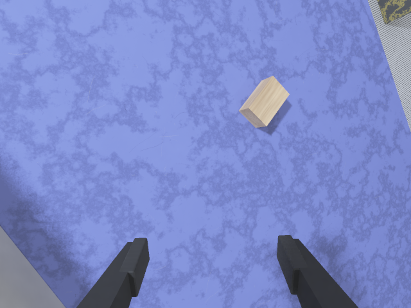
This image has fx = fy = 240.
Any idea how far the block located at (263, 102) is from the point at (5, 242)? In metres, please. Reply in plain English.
0.521 m
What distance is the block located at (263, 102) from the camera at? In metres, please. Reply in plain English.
Approximately 0.431 m.
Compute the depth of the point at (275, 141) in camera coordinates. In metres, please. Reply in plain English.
Around 0.486 m.
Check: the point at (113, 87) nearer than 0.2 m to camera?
no
